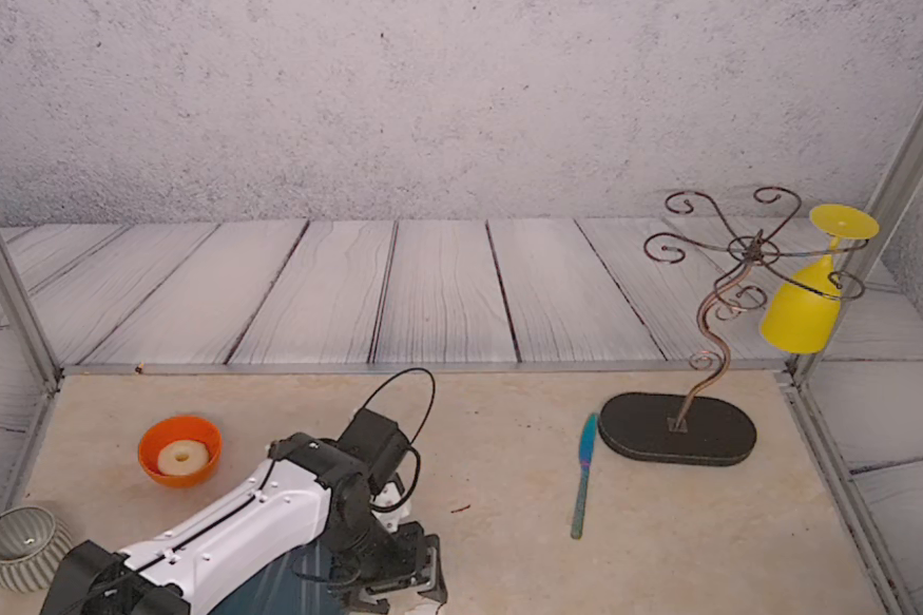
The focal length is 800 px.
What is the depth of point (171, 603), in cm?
49.3
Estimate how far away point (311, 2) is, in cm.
87.4
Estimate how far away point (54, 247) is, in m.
1.108
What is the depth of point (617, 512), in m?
1.066
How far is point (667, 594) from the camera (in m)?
0.985
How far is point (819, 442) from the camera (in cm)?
118.0
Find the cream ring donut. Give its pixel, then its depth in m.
(176, 457), 1.077 m
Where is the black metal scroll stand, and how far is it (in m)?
(689, 427), 1.133 m
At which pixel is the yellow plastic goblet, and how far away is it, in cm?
(801, 316), 99.0 cm
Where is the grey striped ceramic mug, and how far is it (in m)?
(7, 553), 1.008 m
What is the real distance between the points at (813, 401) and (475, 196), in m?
0.640
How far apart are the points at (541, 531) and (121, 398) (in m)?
0.655
